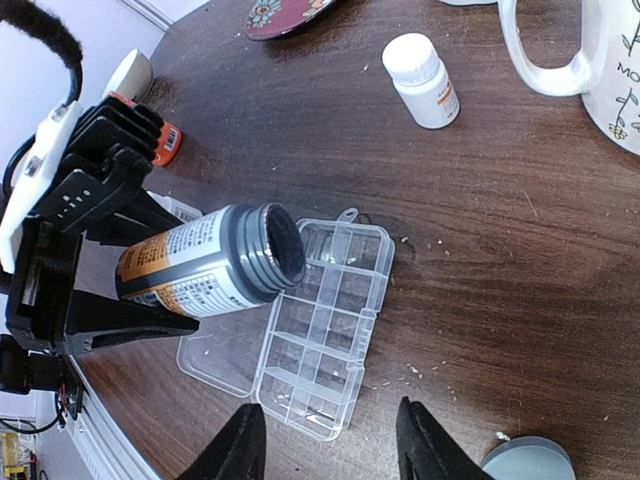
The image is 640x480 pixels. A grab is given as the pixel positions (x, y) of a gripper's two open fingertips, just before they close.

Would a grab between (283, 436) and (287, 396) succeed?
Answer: Yes

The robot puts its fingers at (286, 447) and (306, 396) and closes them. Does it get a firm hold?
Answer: Yes

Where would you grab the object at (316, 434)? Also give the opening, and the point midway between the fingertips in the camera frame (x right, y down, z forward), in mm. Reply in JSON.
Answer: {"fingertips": [[284, 446], [307, 395]], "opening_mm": 42, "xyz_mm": [-18, 118, 195]}

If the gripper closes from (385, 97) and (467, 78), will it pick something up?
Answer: Yes

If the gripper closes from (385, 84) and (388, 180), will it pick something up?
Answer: No

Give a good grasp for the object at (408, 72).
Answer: [[385, 102], [463, 68]]

